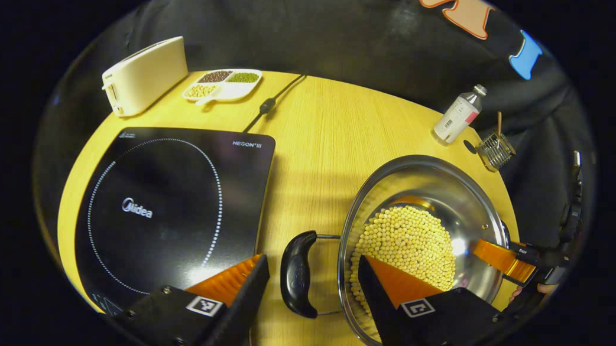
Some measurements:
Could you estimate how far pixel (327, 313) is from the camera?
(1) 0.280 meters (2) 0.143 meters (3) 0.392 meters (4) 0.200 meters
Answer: 2
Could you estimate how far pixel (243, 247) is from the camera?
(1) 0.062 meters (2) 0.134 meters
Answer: 2
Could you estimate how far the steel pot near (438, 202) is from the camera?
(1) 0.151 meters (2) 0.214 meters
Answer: 2
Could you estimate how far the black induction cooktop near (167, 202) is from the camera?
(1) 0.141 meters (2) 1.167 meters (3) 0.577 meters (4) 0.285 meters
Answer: 1
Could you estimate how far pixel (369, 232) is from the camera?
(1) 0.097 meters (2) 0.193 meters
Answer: 2
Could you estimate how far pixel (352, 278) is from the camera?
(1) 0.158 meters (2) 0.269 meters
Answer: 1
